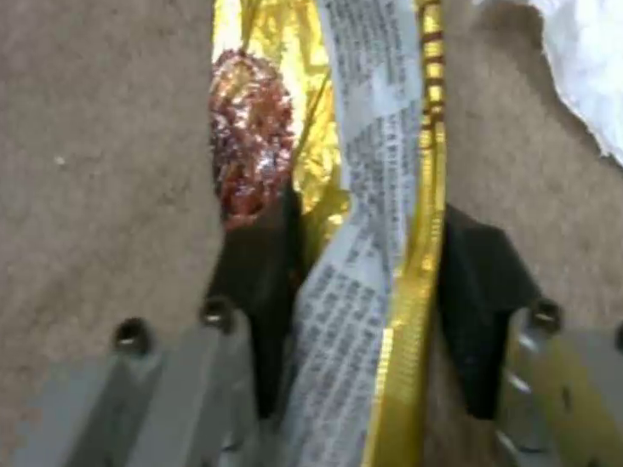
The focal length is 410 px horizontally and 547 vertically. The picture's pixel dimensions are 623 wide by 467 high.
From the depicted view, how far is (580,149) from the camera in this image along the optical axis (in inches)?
5.36

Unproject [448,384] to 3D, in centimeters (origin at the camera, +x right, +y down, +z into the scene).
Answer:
(4.4, 3.6, 12.8)

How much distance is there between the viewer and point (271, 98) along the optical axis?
0.444ft

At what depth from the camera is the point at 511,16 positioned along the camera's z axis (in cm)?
15.2

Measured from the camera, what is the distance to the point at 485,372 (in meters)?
0.09

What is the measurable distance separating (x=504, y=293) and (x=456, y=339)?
1.7 cm

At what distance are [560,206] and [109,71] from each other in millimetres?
171

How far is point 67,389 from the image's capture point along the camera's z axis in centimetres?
7.2

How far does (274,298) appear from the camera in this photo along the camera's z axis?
0.324ft

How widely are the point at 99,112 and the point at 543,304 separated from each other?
0.16m

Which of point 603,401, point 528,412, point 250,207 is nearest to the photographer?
point 603,401

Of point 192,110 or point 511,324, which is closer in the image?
point 511,324

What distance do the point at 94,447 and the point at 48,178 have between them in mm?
115

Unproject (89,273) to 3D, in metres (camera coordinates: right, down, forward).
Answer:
(-0.077, 0.010, 0.147)

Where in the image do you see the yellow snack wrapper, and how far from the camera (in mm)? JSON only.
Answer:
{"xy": [362, 212], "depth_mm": 119}

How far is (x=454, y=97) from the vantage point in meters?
0.15

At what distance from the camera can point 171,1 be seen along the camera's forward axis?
0.17m

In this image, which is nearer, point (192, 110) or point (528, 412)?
point (528, 412)
